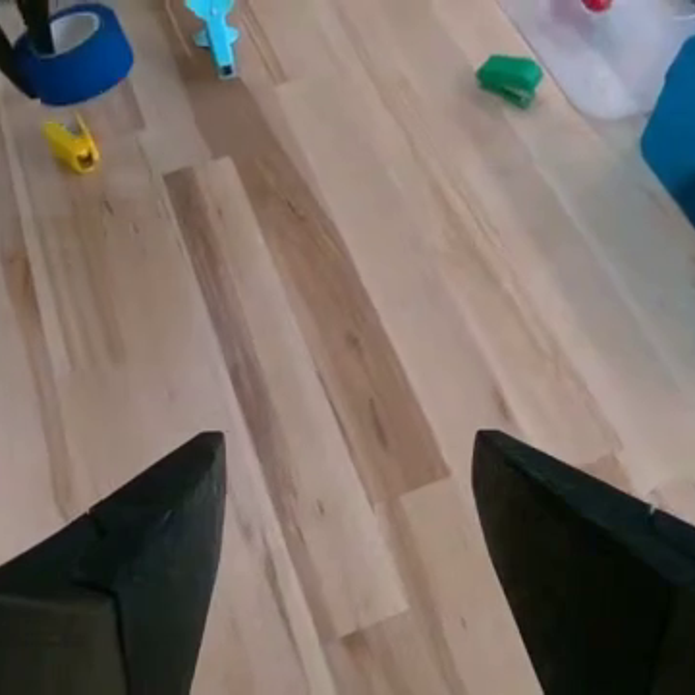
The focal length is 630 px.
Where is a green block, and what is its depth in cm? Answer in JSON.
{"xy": [508, 76], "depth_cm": 40.2}
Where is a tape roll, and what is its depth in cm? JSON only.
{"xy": [70, 76], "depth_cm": 32.6}
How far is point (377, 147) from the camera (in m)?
0.397
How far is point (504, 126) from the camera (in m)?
0.405
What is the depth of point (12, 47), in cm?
32.4
